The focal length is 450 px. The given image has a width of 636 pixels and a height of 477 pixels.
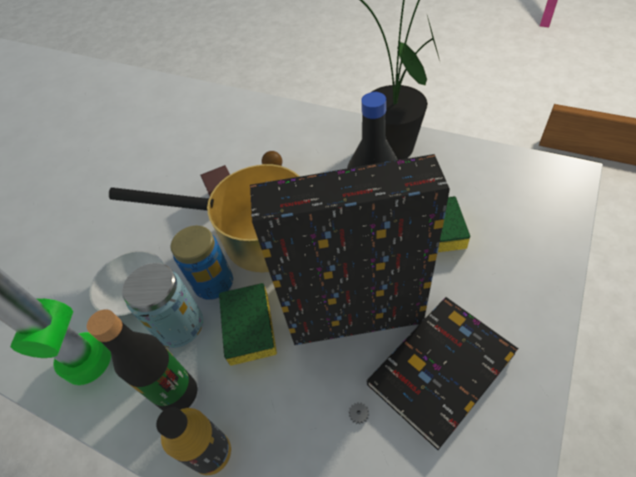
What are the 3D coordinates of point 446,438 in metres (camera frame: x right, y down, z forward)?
(0.163, 0.254, 0.565)

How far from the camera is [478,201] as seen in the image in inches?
32.18

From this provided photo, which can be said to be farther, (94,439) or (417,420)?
(94,439)

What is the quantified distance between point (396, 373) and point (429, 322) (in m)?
0.094

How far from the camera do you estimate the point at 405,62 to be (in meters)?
0.783

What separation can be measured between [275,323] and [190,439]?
24.3 cm

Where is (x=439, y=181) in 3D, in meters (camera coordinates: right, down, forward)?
(0.124, -0.057, 0.453)

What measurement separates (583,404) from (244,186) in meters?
1.250

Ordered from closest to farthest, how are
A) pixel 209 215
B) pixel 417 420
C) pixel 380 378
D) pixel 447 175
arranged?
1. pixel 417 420
2. pixel 380 378
3. pixel 209 215
4. pixel 447 175

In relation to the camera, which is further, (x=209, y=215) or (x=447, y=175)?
(x=447, y=175)

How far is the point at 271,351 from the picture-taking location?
0.663m

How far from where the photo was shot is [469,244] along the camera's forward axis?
76.3 cm

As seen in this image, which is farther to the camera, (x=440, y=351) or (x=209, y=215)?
(x=209, y=215)

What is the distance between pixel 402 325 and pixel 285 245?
0.930 ft

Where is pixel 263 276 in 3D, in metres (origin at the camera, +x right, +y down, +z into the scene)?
(-0.093, 0.066, 0.765)

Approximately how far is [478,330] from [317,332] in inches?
9.20

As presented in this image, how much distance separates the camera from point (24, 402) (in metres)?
0.672

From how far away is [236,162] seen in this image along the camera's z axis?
3.107 ft

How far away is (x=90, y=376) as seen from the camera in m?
0.666

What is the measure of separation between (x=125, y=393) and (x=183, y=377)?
0.412 ft

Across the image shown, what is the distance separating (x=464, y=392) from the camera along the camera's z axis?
0.596 meters

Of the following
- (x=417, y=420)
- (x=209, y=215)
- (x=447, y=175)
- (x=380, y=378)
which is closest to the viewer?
(x=417, y=420)

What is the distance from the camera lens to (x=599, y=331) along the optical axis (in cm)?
149.4
